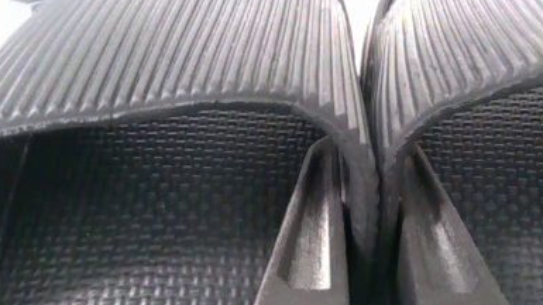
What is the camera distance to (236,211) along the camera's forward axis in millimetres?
125

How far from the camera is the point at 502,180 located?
0.395ft

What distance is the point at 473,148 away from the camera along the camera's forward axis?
12.3 centimetres

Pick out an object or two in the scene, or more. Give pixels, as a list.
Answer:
- black slippers (164, 75)

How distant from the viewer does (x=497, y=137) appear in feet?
0.405

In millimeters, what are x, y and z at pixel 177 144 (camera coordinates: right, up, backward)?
(-26, 2, -135)

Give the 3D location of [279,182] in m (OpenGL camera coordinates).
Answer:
(0.003, -0.008, -0.127)

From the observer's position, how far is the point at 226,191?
0.421ft

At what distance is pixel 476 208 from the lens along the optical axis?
117 millimetres

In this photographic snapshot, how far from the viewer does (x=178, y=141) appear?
5.29 inches

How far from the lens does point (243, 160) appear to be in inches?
5.18

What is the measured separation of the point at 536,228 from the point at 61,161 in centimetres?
12.9

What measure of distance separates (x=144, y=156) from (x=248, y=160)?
2.9 cm
